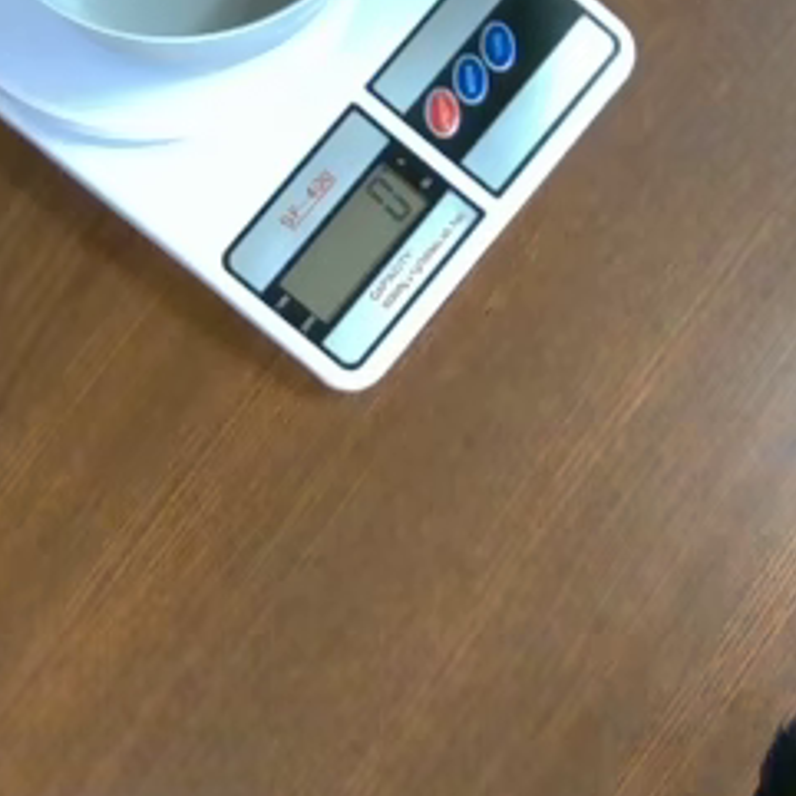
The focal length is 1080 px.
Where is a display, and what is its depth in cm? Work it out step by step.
Pixel: (328, 272)
Opposite edges: (304, 302), (407, 181)
Size in the image = √((407 - 304)² + (302 - 181)²) = 159 px
Actual size ≈ 5.1 cm
Depth = focal length · actual size / size in the image = 1080 · 5.1 / 159 = 34.6 cm
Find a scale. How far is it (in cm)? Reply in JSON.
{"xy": [328, 166], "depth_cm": 34.1}
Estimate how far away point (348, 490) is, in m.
0.347
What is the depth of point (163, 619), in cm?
34.4
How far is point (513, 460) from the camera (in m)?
0.347
